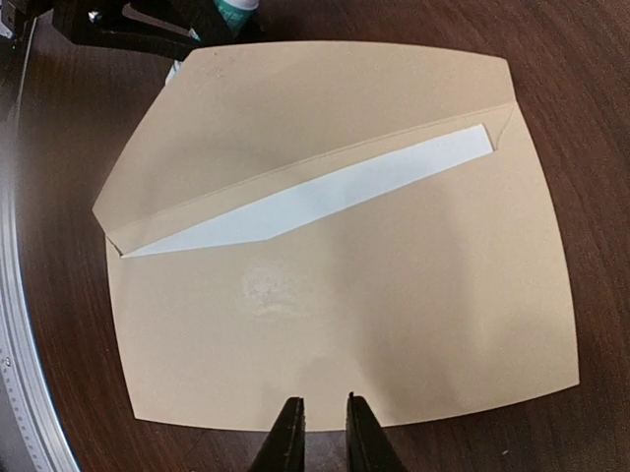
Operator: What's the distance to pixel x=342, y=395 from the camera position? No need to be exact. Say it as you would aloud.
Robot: Twelve centimetres.
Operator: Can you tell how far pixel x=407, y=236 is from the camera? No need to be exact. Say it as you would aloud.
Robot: Twelve centimetres.
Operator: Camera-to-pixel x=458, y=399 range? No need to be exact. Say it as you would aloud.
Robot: Eleven centimetres.
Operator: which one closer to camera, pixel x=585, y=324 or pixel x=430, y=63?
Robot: Pixel x=585, y=324.
